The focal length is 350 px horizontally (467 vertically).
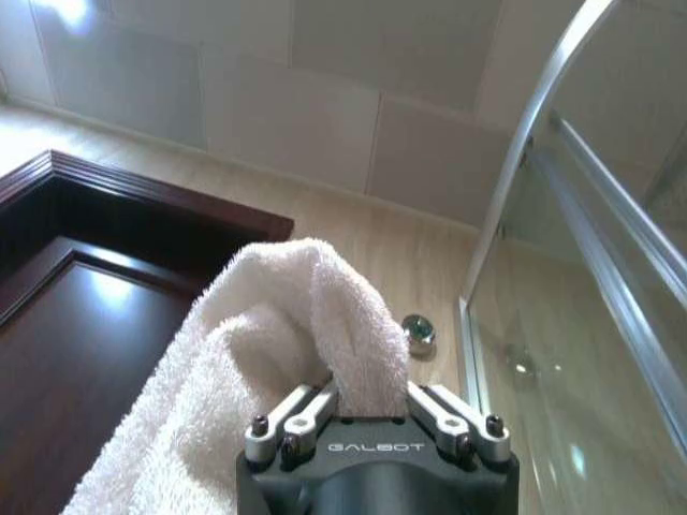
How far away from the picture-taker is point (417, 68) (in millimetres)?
1053

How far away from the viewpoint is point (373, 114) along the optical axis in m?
1.135

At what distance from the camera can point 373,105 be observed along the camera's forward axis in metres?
1.124

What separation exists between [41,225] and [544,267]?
1385 mm

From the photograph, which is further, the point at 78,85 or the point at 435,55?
the point at 78,85

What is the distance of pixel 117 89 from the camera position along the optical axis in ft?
4.127

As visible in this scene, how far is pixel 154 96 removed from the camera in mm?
1242

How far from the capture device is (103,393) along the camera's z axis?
79.3 cm

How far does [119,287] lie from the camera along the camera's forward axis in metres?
1.003

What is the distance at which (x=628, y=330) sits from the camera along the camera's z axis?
0.378 meters

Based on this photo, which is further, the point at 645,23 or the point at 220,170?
the point at 220,170

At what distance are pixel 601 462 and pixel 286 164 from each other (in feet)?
3.576

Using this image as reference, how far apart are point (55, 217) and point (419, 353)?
1.169 metres

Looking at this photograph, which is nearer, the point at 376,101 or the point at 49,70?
the point at 376,101

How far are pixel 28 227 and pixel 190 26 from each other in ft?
2.201

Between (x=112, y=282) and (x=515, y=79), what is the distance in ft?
4.137

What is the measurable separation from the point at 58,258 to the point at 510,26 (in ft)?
4.588

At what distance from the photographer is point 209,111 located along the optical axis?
1.230 metres

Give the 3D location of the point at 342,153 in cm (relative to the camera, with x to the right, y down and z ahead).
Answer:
(-1.5, -28.6, 121.0)

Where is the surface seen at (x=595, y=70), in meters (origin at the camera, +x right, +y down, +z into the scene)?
(0.684, -0.401, 0.955)

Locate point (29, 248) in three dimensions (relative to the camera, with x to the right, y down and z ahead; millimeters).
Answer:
(-941, -35, 1025)
